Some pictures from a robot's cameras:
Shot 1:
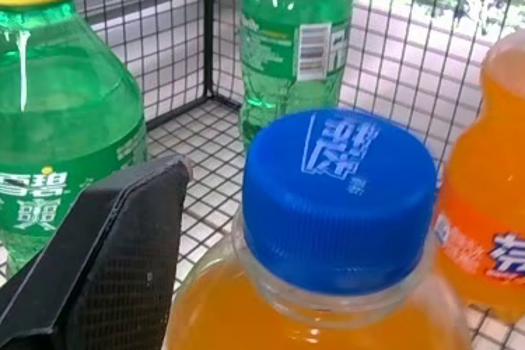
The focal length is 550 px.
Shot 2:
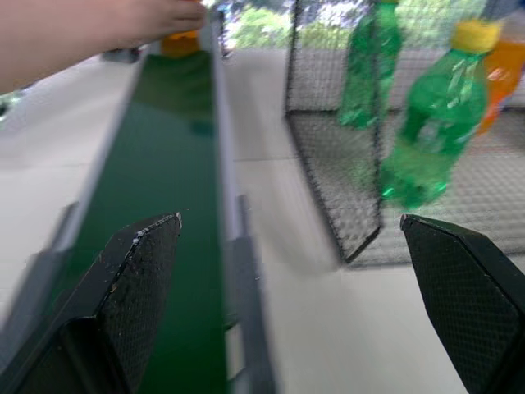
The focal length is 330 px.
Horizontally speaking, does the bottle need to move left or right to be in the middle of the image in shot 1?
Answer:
Right
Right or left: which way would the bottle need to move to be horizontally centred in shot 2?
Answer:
Left
